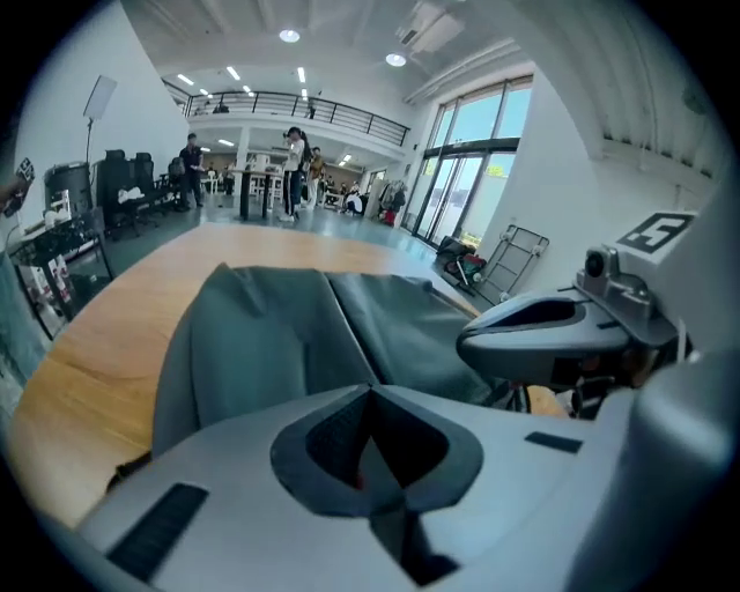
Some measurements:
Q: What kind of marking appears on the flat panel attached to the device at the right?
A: A black and white square marker
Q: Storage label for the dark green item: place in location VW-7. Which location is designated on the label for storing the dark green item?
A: The designated storage location is VW-7.
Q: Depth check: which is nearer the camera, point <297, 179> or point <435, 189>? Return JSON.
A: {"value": "point <297, 179>"}
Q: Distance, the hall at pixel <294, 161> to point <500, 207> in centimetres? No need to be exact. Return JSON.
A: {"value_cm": 333}
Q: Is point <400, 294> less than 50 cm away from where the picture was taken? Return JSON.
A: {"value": true}
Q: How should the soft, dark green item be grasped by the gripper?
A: Gently pinch a fold of the material
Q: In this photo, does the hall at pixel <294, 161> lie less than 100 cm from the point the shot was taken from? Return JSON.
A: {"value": false}
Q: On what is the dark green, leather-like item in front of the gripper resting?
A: On a wooden table
